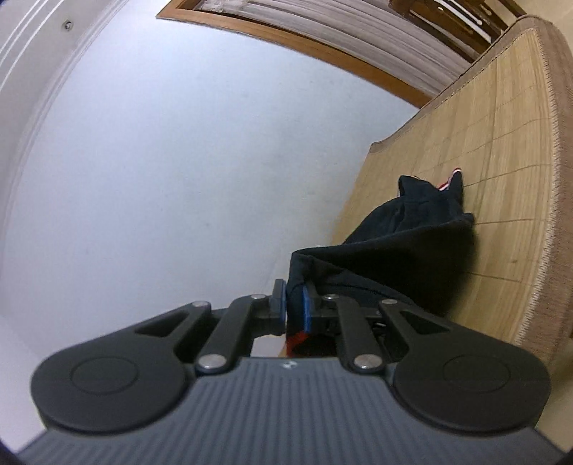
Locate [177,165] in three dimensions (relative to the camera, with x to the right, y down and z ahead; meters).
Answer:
(-0.472, -0.306, 1.002)

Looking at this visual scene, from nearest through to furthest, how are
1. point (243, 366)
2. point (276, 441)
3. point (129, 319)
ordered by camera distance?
point (276, 441) → point (243, 366) → point (129, 319)

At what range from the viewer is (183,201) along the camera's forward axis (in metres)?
0.999

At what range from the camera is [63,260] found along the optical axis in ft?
2.953

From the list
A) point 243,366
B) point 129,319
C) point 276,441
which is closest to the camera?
point 276,441

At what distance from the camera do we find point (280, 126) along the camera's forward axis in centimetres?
107.0

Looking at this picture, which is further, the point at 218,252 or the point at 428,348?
the point at 218,252

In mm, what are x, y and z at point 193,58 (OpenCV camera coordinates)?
(-490, -903, 1047)

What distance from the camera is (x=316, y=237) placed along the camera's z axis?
1.055 meters

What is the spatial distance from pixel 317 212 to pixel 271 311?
97.1 centimetres

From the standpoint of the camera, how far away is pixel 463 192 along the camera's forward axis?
0.377 meters

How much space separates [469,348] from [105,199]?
1.254m

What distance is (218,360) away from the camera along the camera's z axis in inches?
2.46

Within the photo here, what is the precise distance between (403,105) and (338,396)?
143.3 centimetres

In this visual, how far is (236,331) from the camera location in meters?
0.079

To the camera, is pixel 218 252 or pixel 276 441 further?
pixel 218 252

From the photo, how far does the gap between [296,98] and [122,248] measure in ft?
3.287

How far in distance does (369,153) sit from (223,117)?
64.9 centimetres

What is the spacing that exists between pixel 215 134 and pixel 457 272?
40.33 inches

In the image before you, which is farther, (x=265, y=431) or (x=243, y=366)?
(x=243, y=366)

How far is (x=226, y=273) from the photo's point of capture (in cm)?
100.4

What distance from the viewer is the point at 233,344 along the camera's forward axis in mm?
71

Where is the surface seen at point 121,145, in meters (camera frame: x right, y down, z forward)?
(-0.766, -0.423, 0.971)
